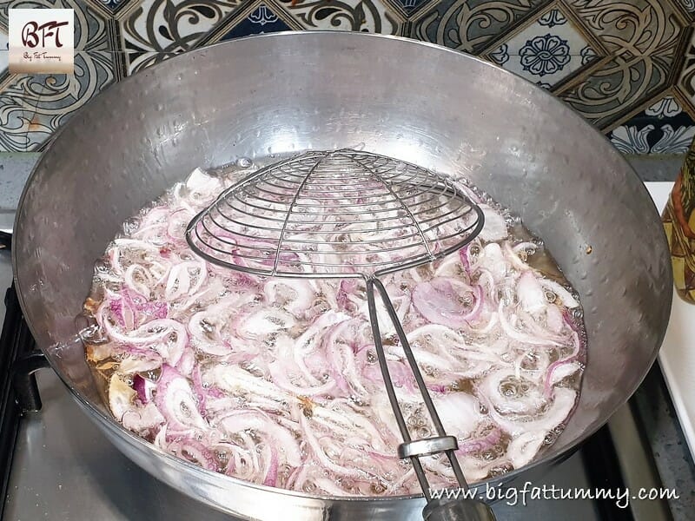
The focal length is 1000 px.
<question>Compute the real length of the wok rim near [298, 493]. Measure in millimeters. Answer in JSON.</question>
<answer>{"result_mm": 330}</answer>
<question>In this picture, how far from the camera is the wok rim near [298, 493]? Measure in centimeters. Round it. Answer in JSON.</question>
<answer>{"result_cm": 48}</answer>
